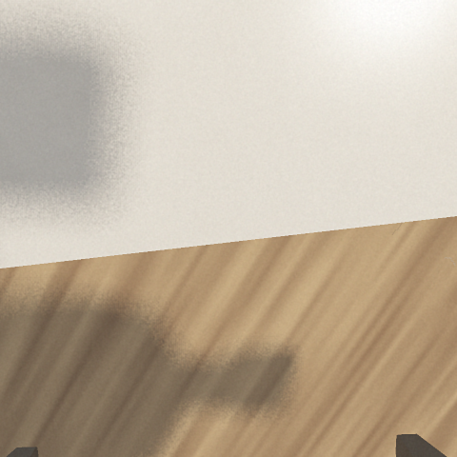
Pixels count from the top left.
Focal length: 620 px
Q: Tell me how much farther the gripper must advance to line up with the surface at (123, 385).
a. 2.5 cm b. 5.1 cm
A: b
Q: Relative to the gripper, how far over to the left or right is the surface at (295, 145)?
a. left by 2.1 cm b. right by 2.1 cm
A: b
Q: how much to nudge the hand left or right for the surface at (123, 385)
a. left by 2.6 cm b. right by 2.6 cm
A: a
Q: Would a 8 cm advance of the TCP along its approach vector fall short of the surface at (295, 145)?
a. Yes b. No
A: b
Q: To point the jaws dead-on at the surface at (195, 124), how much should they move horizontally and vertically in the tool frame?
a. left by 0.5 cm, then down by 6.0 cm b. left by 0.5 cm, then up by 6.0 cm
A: b
